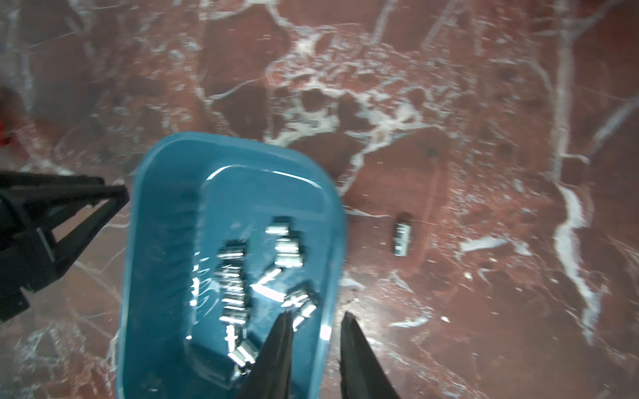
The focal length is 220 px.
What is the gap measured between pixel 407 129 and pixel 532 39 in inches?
4.07

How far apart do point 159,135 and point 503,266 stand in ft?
1.13

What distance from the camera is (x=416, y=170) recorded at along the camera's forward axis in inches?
7.45

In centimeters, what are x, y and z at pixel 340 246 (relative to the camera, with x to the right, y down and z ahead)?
(1.6, 2.9, 13.9)

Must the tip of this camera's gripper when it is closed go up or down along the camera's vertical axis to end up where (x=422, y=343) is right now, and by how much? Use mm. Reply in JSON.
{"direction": "down", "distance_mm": 71}

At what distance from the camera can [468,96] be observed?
6.98 inches

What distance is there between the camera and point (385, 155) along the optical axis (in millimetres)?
194

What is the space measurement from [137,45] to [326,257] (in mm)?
289

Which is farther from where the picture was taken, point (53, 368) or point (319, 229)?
point (53, 368)

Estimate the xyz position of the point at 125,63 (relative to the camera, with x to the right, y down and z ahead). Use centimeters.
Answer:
(-20.8, -13.6, 24.6)

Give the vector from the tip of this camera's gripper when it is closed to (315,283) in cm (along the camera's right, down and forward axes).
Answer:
(0.1, 2.6, 11.5)

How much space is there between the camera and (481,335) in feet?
0.61

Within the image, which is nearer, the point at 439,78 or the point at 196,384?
the point at 439,78

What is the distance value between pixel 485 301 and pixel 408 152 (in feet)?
0.43

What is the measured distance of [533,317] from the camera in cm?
17.8

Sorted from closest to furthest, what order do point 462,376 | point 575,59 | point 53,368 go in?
point 575,59 < point 462,376 < point 53,368

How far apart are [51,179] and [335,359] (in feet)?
0.94

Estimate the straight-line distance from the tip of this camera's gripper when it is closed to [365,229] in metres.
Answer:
0.12

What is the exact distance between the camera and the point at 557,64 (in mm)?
164

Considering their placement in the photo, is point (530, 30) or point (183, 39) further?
point (183, 39)

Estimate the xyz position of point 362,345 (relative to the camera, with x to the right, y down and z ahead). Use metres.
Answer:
(0.016, 0.046, 0.073)

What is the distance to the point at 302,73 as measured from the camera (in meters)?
0.20

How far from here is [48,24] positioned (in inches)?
10.49

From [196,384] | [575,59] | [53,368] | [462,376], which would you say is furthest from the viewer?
[53,368]

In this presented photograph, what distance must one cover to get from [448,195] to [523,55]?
0.11 m

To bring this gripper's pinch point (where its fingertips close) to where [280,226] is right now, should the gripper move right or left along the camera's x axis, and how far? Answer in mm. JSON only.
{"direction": "left", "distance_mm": 32}

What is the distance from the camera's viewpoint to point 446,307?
0.626 ft
